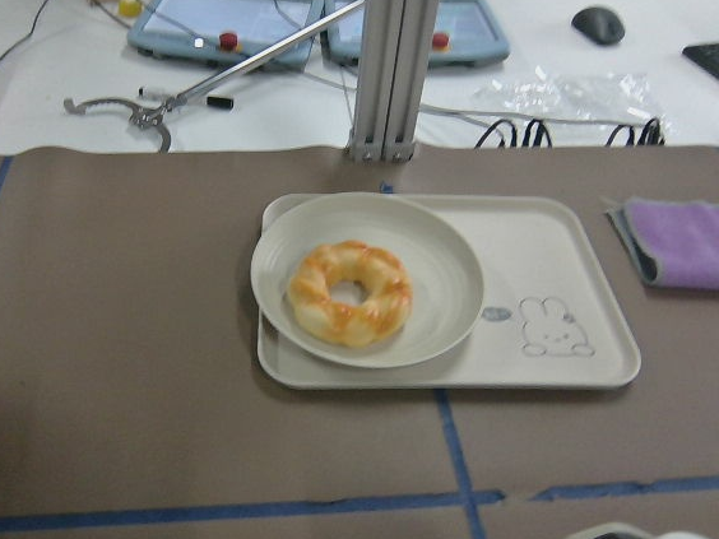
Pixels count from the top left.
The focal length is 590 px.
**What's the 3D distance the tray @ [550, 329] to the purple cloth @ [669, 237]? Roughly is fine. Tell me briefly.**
About 17 cm apart.

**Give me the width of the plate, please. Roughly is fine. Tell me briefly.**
Looks like 20 cm.

